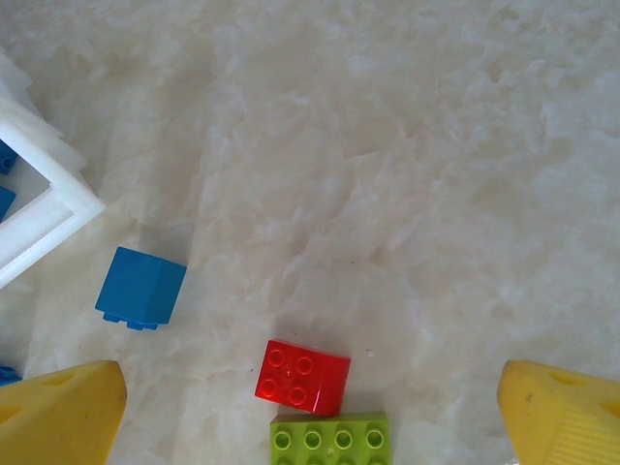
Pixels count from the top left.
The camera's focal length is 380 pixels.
1. Calling sorted(objects, key=lambda o: o.y) on pixel coordinates with y pointing down, which is first, the blue block located at <140, 290> or the blue lego located at <5, 378>? Return JSON.
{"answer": "the blue block"}
2. With 12 o'clock as straight ahead, which is closer to the direction of the blue lego located at <5, 378> for a viewer in front of the camera looking back at it: 3 o'clock or 9 o'clock? Return JSON.
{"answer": "3 o'clock"}
3. If I tell someone standing where the camera is to look right of the green lego located at <345, 440> to find the blue lego located at <5, 378>, is that correct advice? Return JSON.
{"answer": "no"}
4. To back away from the blue block located at <140, 290>, should the gripper move toward the right or left side of the image? Return JSON.
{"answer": "right"}
5. If this photo is mirrored horizontally, which side of the blue block located at <140, 290> will the green lego located at <345, 440> be on, left or right? Return JSON.
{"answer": "left"}
6. Treating the image as a 2D array with row 0 at the bottom, is the small red lego located at <302, 378> in a higher-numbered row than the blue block located at <140, 290>? Return JSON.
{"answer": "no"}
